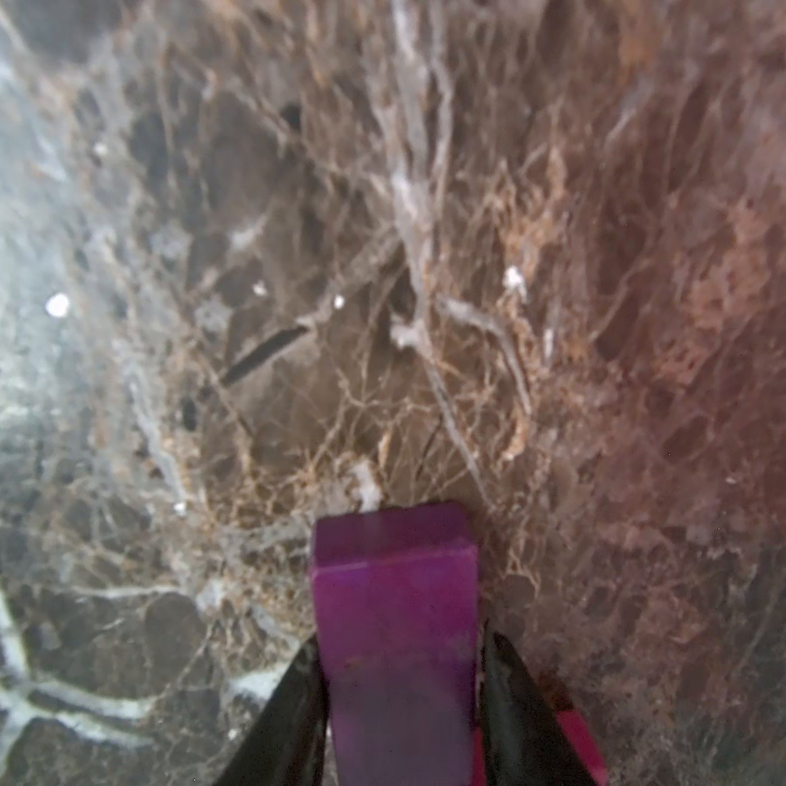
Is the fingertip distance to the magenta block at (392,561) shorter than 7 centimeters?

Yep.

